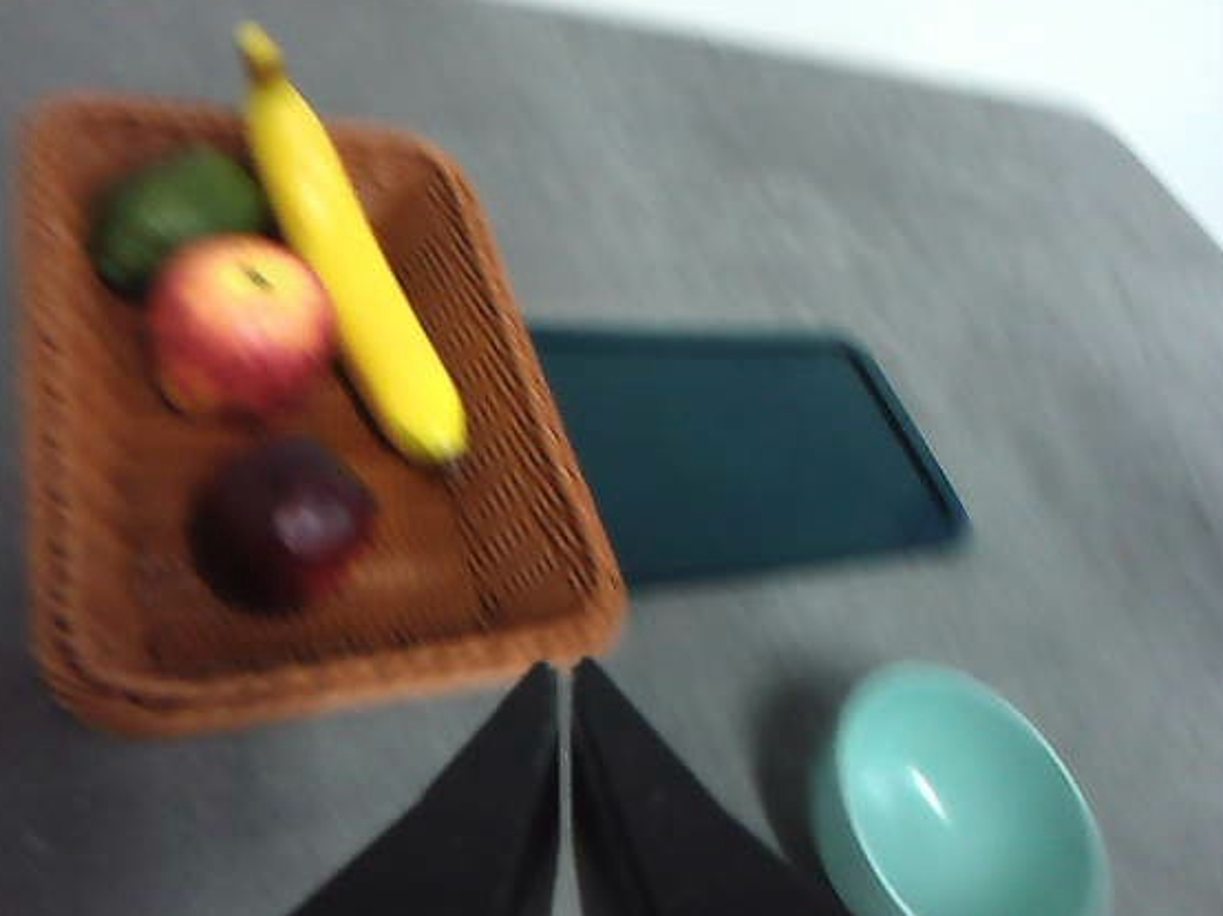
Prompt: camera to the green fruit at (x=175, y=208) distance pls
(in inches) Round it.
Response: 16 in

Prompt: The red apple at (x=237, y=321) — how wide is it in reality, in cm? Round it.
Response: 7 cm

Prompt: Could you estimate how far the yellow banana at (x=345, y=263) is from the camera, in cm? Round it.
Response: 44 cm

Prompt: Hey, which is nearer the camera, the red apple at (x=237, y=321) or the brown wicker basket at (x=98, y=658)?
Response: the brown wicker basket

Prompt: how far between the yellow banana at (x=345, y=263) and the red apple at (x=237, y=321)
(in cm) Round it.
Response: 8 cm

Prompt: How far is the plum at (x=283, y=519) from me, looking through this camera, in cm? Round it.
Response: 34 cm

